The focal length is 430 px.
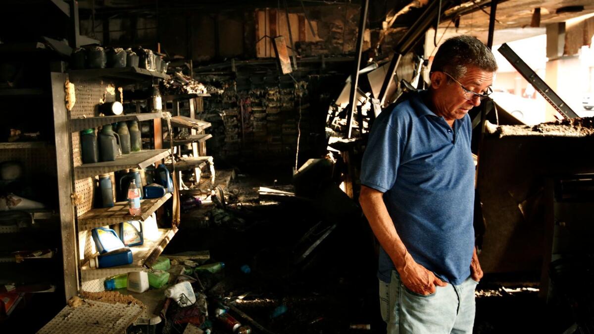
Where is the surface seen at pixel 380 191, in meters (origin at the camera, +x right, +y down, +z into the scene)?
(0.34, 0.10, 1.74)

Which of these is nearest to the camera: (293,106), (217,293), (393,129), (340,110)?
(393,129)

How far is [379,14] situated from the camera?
10.5 metres

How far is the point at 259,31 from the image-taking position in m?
10.8

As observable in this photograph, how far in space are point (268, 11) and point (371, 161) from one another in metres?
9.86

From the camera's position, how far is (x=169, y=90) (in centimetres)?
602

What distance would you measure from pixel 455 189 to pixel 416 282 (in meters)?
0.42

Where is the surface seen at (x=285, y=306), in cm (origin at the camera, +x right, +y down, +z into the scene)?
(-10, 124, 386)

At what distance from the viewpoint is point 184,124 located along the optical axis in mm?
5996

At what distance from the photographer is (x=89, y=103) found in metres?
3.37

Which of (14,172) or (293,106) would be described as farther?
(293,106)

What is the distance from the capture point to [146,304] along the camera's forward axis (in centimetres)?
334

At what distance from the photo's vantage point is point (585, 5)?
7148 millimetres

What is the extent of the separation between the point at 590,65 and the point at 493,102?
55.7ft

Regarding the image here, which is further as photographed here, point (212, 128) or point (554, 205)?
point (212, 128)

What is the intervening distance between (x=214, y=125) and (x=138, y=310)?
840 cm

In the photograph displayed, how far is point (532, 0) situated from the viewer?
6.67m

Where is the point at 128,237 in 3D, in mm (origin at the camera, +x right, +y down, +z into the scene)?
(-1438, 604, 3715)

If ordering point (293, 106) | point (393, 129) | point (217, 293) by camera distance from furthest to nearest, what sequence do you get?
point (293, 106) → point (217, 293) → point (393, 129)

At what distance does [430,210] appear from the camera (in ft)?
5.81

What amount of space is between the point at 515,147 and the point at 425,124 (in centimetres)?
198

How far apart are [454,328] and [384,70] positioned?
7678 mm

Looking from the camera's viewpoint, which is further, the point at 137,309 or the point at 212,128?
the point at 212,128
